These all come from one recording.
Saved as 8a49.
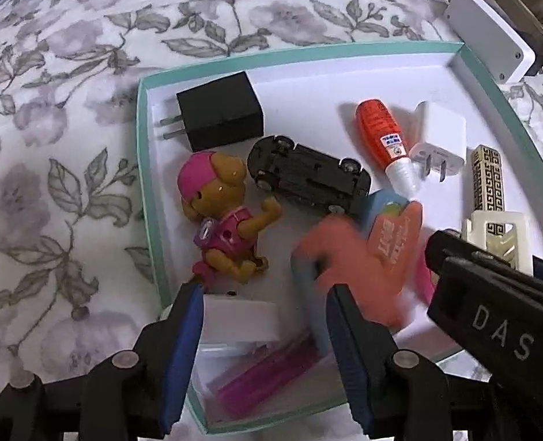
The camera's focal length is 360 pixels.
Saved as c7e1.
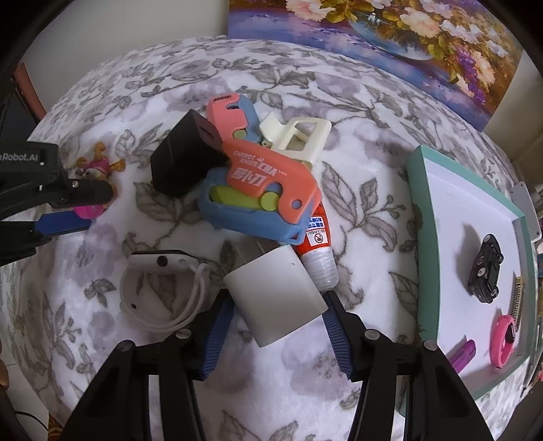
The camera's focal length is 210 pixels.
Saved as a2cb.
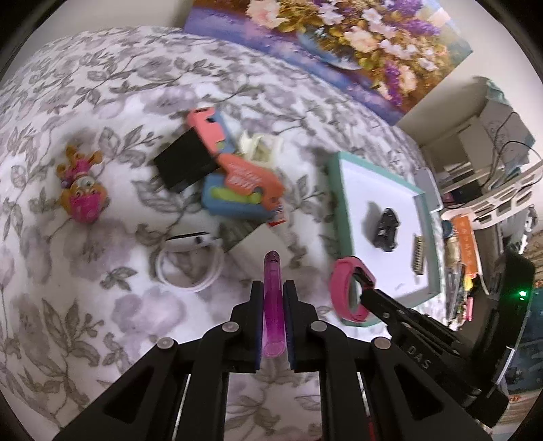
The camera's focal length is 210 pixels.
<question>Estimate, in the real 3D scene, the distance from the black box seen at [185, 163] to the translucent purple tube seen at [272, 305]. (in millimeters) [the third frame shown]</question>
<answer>135</answer>
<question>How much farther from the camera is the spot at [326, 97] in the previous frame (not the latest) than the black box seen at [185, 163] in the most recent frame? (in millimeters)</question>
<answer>30</answer>
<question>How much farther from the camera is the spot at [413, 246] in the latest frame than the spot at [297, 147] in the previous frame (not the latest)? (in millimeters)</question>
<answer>209</answer>
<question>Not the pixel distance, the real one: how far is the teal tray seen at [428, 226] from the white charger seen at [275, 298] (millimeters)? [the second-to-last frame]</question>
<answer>122</answer>
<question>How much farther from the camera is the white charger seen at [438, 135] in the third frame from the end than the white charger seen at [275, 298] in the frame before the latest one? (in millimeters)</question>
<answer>124</answer>
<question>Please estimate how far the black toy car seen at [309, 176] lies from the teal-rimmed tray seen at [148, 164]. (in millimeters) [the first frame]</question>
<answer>98</answer>
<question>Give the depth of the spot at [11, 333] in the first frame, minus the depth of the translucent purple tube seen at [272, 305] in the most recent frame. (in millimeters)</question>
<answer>72</answer>
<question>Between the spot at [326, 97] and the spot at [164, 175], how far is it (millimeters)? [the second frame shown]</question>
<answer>193</answer>
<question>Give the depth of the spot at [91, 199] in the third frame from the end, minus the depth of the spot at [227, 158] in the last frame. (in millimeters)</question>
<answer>34</answer>
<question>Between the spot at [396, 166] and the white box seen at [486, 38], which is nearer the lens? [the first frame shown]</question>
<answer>spot at [396, 166]</answer>
